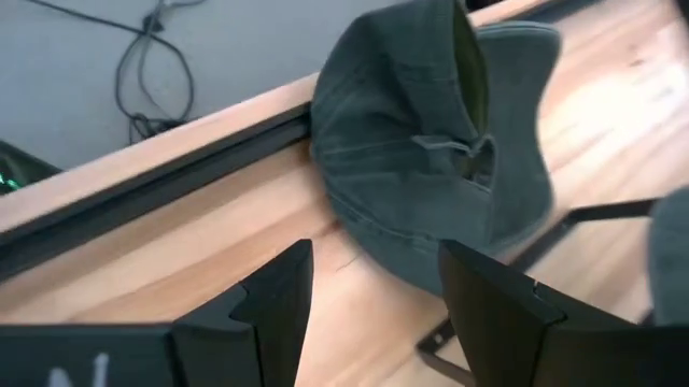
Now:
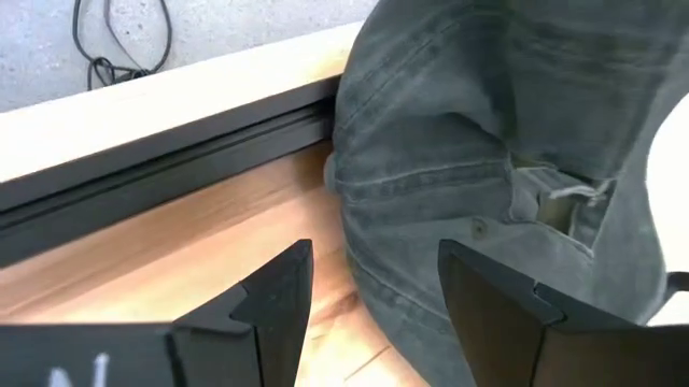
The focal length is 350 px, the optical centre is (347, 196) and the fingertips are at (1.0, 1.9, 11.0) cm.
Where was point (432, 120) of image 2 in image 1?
[360, 118]
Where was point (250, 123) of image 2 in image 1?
[256, 134]
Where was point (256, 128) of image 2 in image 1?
[261, 136]
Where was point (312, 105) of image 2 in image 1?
[297, 118]
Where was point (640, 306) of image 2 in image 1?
[528, 222]
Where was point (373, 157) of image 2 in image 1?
[332, 139]
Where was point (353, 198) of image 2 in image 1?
[325, 162]
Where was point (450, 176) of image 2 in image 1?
[385, 149]
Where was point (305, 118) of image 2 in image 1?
[293, 126]
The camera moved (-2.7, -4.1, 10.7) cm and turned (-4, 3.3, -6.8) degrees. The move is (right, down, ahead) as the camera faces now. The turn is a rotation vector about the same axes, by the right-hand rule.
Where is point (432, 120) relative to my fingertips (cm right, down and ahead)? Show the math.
In image 1: (360, 118)
Lens distortion: small
Without the rotation = (360, 118) rotated by (4, -3.3, 6.8) degrees = (351, 93)
Disparity in x = 351 - 432 = -81 px
Pixels from centre = 351 - 347 = 4 px
Depth = (focal length * move right - pixels from centre * move ahead) / disparity = (350 * (-2.7) - 4 * 10.7) / (-81) = (-945 - 42.8) / (-81) = -987.8 / (-81) = 12.2 cm
Right of the camera = (x - centre x) * depth / focal length = (432 - 347) * 12.2 / 350 = 3.0 cm
Down from the camera = (y - centre y) * depth / focal length = (120 - 196) * 12.2 / 350 = -2.6 cm
Offset = (right, down, depth) - fingertips = (3.0, -2.6, 12.2) - (1.0, 1.9, 11.0) = (2.0, -4.5, 1.2) cm
Would closing now pinch that exact spot? no
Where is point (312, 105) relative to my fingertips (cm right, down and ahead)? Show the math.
In image 1: (297, 118)
Lens distortion: small
Without the rotation = (297, 118) rotated by (4, -3.3, 6.8) degrees = (287, 84)
Disparity in x = 287 - 312 = -25 px
Pixels from centre = 287 - 347 = -60 px
Depth = (focal length * move right - pixels from centre * move ahead) / disparity = (350 * (-2.7) - (-60) * 10.7) / (-25) = (-945 - (-642)) / (-25) = -303 / (-25) = 12.1 cm
Right of the camera = (x - centre x) * depth / focal length = (312 - 347) * 12.1 / 350 = -1.2 cm
Down from the camera = (y - centre y) * depth / focal length = (105 - 196) * 12.1 / 350 = -3.1 cm
Offset = (right, down, depth) - fingertips = (-1.2, -3.1, 12.1) - (1.0, 1.9, 11.0) = (-2.2, -5.0, 1.1) cm
Would closing now pinch that exact spot? no
